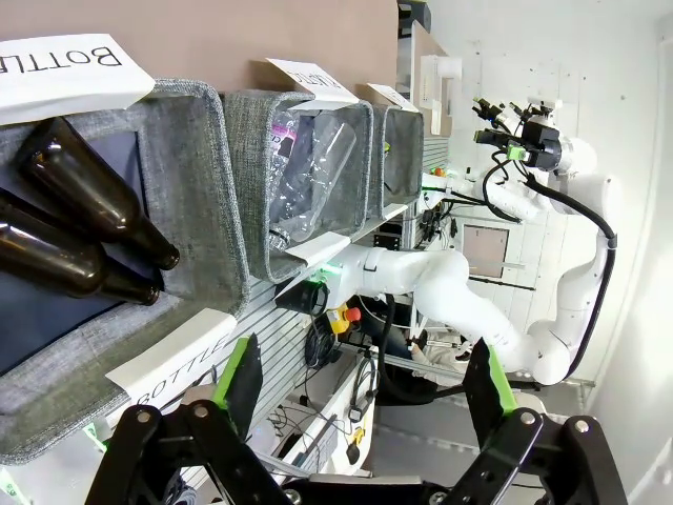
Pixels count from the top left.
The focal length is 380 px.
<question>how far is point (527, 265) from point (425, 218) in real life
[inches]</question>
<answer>The distance is about 47.1 in.</answer>
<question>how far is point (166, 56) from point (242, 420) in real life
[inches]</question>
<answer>The distance is about 14.0 in.</answer>
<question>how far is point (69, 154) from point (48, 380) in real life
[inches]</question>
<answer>The distance is about 7.1 in.</answer>
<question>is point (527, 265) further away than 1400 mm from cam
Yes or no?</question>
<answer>yes</answer>
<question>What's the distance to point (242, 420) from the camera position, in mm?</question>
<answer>Close to 112 mm.</answer>
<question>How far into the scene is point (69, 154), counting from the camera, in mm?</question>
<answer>It's 225 mm away.</answer>
